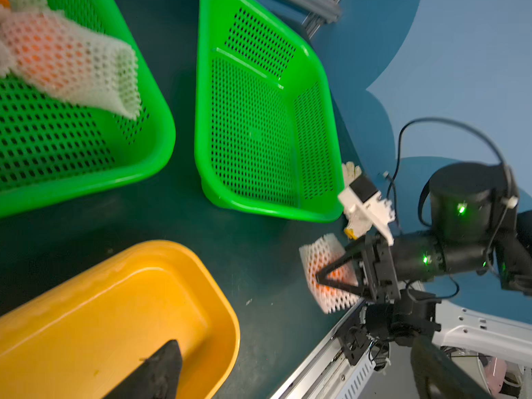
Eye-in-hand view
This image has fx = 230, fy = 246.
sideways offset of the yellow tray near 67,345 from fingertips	Left: 22.3 centimetres.
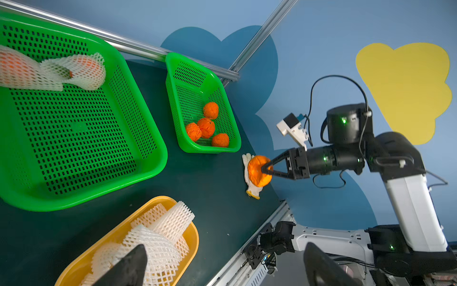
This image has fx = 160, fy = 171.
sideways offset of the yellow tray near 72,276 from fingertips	Left: 26.0 centimetres.
